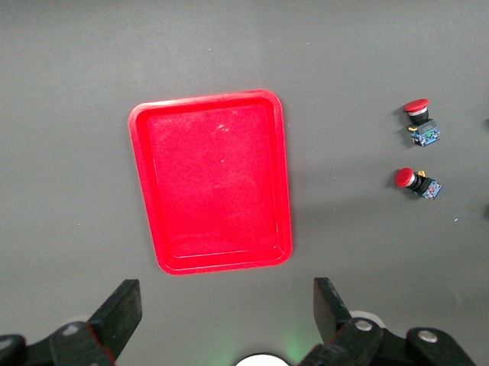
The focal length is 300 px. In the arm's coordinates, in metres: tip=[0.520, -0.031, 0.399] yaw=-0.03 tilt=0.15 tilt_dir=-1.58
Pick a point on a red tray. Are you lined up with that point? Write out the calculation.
Red tray: pixel (209, 152)
Spot straight below the gripper: (240, 169)
Gap right in the picture ≈ -0.056 m
Gap up in the picture ≈ 0.033 m
Picture right, in the arm's axes = (cos(yaw), sin(yaw)) = (cos(-0.03), sin(-0.03)) = (1.000, -0.030)
Picture up, in the arm's axes = (-sin(yaw), cos(yaw)) = (0.030, 1.000)
Move = gap right · picture right + gap up · picture up = -0.056 · (1.000, -0.030) + 0.033 · (0.030, 1.000) = (-0.055, 0.035) m
New position = tip + move = (0.520, -0.031) + (-0.055, 0.035) = (0.465, 0.004) m
Distance to move = √((-0.055)² + 0.035²) = 0.065 m
Lined up (within 0.02 m)? 0.065 ≥ 0.02, so no
